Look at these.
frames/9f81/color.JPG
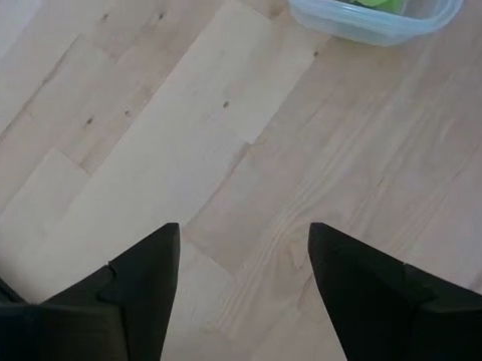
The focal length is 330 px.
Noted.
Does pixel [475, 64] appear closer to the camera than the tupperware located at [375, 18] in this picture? No.
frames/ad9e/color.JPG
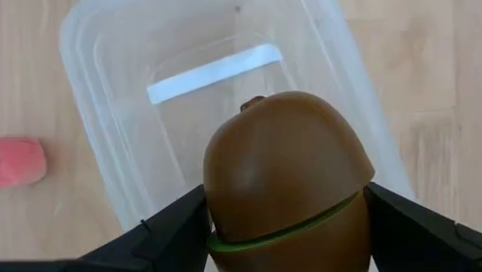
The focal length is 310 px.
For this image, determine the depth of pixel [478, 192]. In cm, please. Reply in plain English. About 19 cm.
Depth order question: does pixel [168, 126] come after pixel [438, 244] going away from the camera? Yes.
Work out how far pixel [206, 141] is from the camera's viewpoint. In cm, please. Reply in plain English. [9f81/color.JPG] It's roughly 26 cm from the lens.
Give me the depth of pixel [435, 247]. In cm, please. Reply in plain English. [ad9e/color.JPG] Looks like 6 cm.
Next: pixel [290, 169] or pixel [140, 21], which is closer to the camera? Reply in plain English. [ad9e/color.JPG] The closer one is pixel [290, 169].
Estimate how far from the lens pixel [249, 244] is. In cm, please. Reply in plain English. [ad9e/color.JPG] 8 cm.
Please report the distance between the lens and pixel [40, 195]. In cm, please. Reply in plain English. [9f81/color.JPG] It's 26 cm away.
